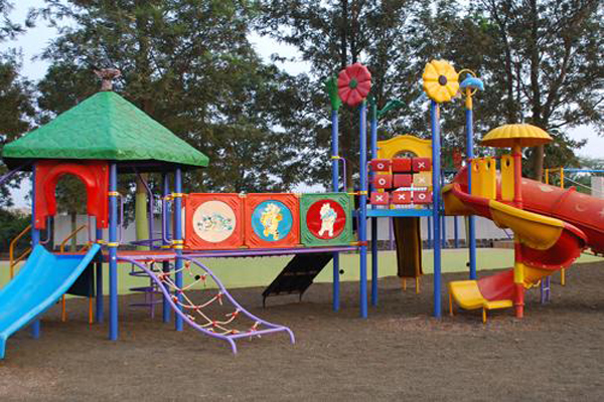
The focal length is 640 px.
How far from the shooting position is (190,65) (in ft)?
67.3

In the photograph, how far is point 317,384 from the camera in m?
6.71

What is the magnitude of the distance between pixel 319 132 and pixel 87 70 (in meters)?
8.18

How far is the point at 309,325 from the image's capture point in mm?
11109

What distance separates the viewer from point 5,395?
20.9ft

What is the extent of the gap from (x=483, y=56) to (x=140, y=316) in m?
17.0

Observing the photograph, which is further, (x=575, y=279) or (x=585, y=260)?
(x=585, y=260)

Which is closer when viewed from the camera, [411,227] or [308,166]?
[411,227]

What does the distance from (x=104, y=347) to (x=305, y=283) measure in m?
5.41

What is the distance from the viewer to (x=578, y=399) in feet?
19.4

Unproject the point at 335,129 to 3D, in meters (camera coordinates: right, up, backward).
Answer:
(0.69, 1.46, -13.05)

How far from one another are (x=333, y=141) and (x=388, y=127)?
11.5 metres

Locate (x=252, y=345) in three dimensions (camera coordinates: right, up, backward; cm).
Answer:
(-71, -204, -909)

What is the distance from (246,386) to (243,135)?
16.0 m

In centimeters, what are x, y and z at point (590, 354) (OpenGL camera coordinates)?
(363, -193, -809)

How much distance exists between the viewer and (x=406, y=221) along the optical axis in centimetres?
1437

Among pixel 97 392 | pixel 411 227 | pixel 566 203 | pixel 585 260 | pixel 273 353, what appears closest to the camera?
pixel 97 392

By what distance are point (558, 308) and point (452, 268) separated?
29.2 ft

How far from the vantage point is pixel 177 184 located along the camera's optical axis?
35.0 ft

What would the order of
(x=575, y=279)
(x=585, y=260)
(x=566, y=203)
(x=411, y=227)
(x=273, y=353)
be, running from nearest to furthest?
(x=273, y=353) → (x=566, y=203) → (x=411, y=227) → (x=575, y=279) → (x=585, y=260)

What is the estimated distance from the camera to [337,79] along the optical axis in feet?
41.2

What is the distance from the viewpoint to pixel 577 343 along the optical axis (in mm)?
8875

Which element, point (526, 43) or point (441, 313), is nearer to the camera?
point (441, 313)
